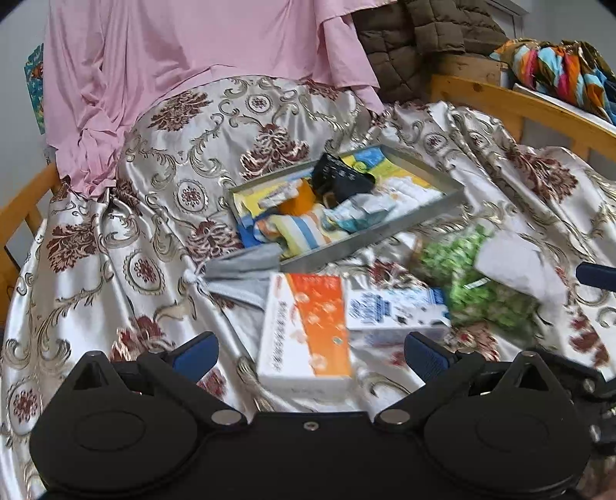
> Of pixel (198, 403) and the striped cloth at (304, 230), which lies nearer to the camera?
pixel (198, 403)
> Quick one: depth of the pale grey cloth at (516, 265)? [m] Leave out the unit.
0.246
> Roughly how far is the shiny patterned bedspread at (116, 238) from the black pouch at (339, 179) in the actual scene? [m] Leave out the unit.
0.341
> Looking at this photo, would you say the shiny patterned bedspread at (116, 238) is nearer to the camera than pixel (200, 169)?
Yes.
